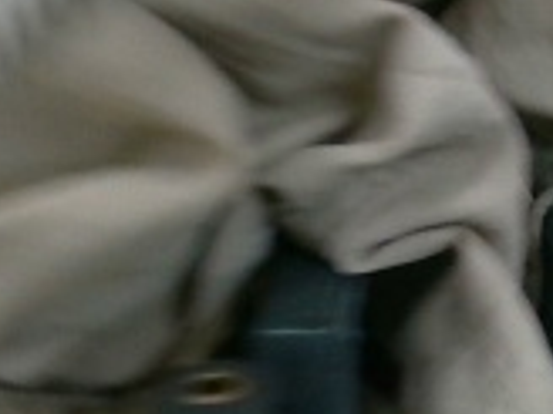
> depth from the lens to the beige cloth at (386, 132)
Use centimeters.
Looks like 8.2 cm.
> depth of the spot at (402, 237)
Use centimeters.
Looks like 8.5 cm.
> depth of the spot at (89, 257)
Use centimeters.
Looks like 8.3 cm.
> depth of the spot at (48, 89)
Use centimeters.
Looks like 8.4 cm.
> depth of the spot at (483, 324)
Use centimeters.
Looks like 7.9 cm.
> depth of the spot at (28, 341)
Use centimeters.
Looks like 8.8 cm.
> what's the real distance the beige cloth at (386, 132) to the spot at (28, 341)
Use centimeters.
Somewhere around 4.7 cm.
